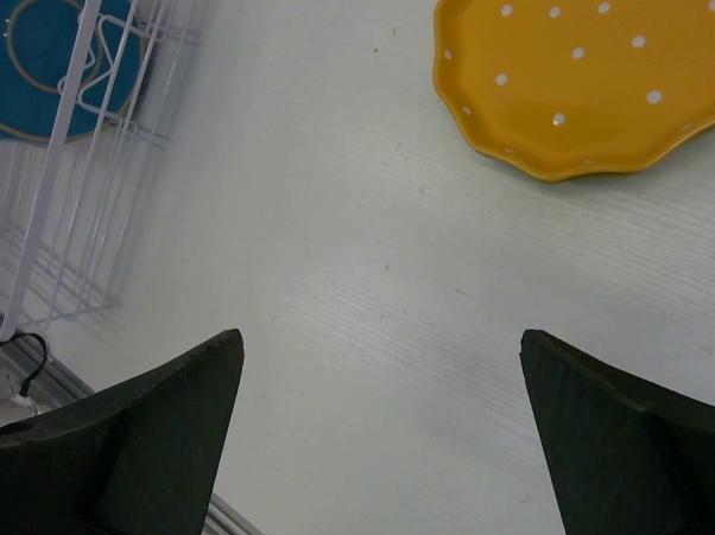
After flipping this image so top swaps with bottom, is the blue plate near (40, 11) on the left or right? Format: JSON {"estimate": "left"}
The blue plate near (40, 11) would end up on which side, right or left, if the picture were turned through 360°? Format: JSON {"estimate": "left"}
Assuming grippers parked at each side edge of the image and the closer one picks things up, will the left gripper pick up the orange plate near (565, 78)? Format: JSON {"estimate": "no"}
